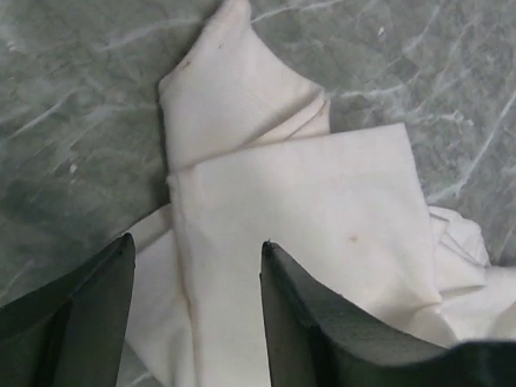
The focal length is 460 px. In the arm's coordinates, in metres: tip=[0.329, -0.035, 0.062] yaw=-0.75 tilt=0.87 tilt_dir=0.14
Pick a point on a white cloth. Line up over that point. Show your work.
White cloth: at (259, 171)
Where the gripper would land: (128, 213)
Offset right in the picture ≈ 0.051 m
Offset up in the picture ≈ 0.016 m
Picture right, in the arm's axes = (cos(yaw), sin(yaw)) = (cos(-0.75), sin(-0.75)) = (0.732, -0.682)
Picture up, in the arm's axes = (-sin(yaw), cos(yaw)) = (0.682, 0.732)
Move = offset right × picture right + offset up × picture up = 0.051 × (0.732, -0.682) + 0.016 × (0.682, 0.732) = (0.048, -0.023) m
New position = tip + move = (0.329, -0.035) + (0.048, -0.023) = (0.377, -0.058) m
Length of the move = √(0.048² + (-0.023)²) = 0.053 m
Lined up to begin with (within 0.02 m)? 0.053 ≥ 0.02, so no
